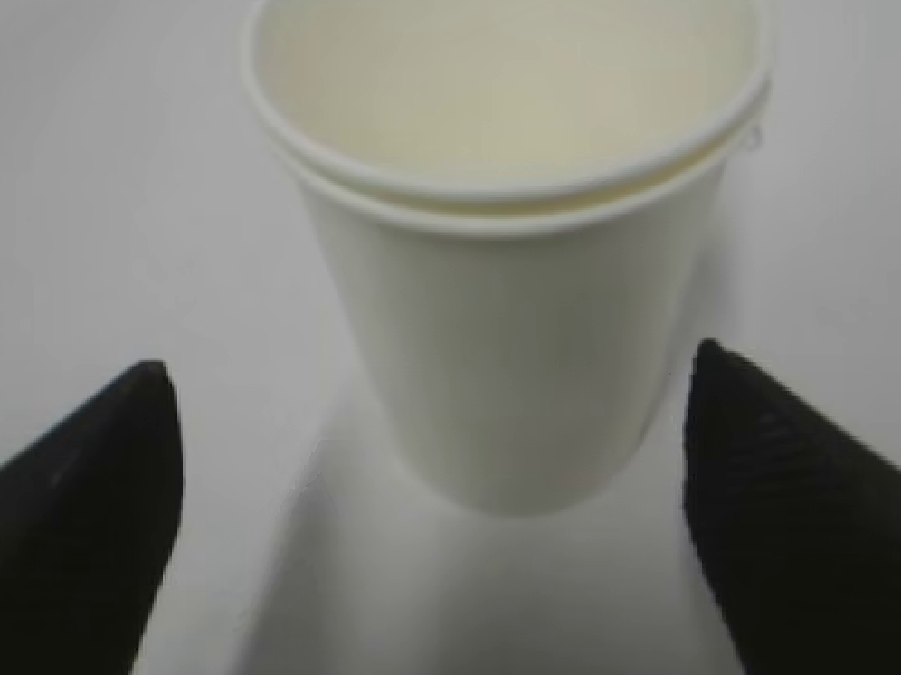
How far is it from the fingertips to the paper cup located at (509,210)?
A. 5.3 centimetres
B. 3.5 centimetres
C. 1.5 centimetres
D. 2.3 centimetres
B. 3.5 centimetres
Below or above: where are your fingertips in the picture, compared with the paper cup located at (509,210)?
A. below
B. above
A. below
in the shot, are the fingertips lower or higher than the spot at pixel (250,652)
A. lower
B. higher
B. higher
